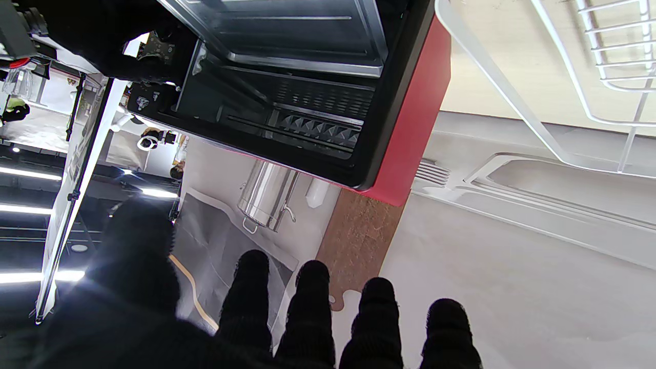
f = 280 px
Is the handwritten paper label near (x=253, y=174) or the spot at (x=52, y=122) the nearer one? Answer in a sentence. I'd need a view that shows the handwritten paper label, and this one doesn't.
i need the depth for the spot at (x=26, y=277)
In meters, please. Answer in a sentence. The image puts the spot at (x=26, y=277) at a depth of 2.486 m.
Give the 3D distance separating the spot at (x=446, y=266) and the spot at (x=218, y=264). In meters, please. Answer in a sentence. From the spot at (x=446, y=266) to the spot at (x=218, y=264) it is 0.655 m.
